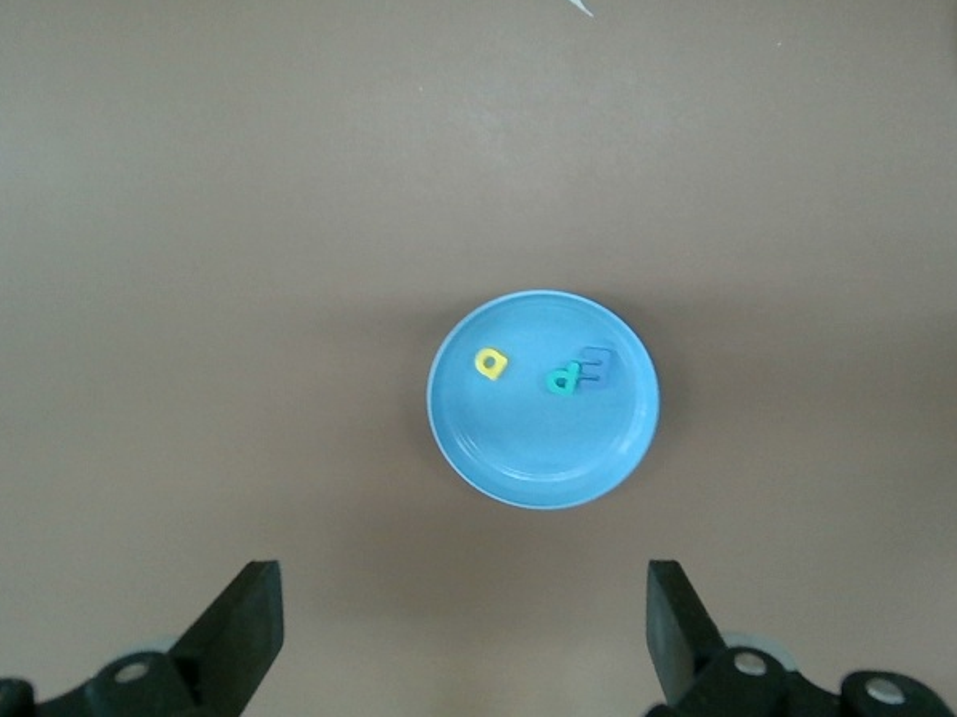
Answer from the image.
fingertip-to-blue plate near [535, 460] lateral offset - right: 3.6 cm
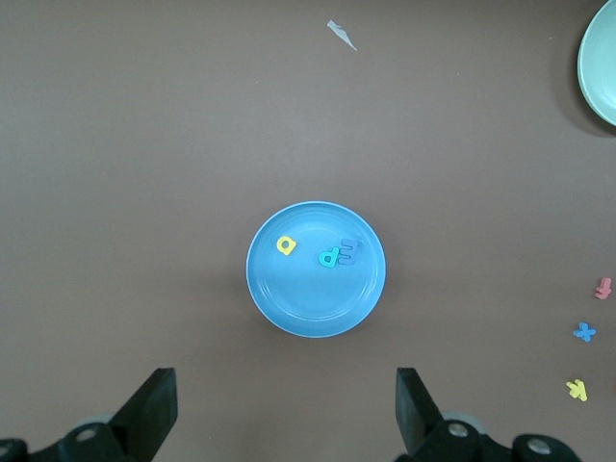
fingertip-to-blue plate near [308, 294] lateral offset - right: 0.6 cm
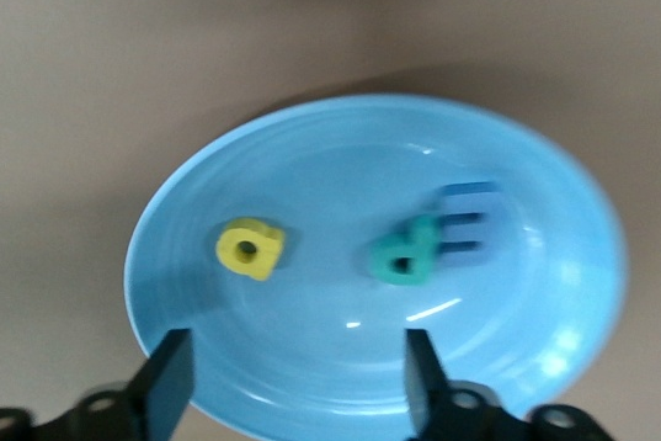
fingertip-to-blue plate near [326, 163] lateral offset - right: 1.0 cm
